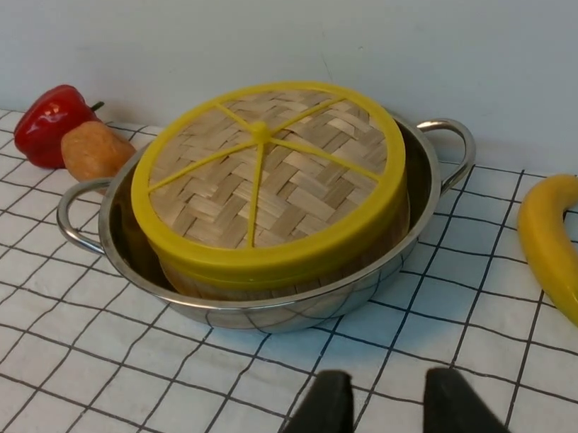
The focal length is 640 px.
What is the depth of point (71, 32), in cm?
70.3
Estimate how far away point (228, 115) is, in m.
0.550
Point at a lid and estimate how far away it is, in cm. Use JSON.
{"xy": [270, 189], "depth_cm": 47.9}
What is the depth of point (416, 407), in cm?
44.6
